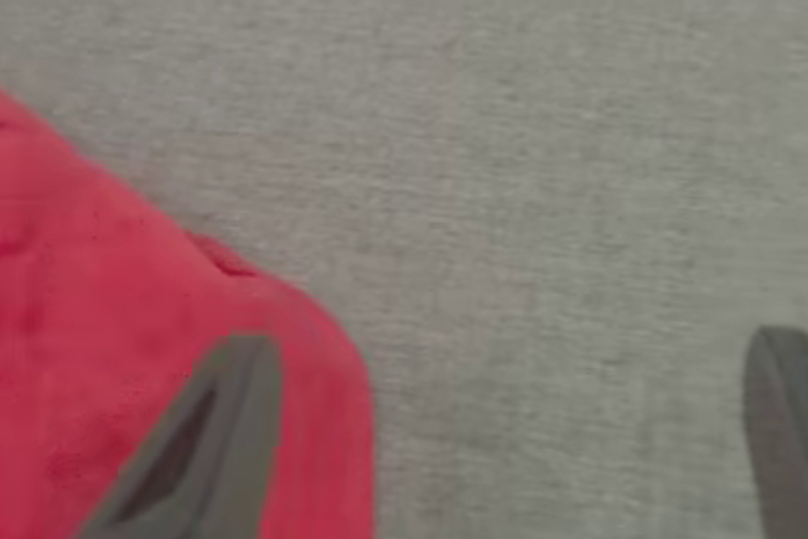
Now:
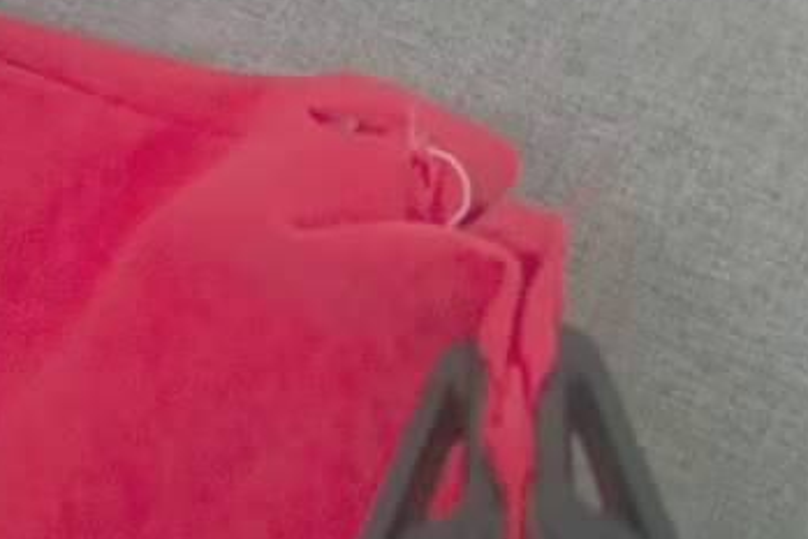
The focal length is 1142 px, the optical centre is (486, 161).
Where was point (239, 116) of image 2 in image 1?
out of view
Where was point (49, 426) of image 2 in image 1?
out of view
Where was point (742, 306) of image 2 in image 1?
[265, 146]
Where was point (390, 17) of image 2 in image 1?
out of view
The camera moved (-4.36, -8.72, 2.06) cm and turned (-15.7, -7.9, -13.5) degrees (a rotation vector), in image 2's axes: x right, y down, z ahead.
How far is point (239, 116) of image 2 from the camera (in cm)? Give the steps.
In image 1: out of view, so can't triangulate
Depth by eye ~ 18.2 cm
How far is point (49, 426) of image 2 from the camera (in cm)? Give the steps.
In image 1: out of view, so can't triangulate
Depth by eye ~ 16.0 cm
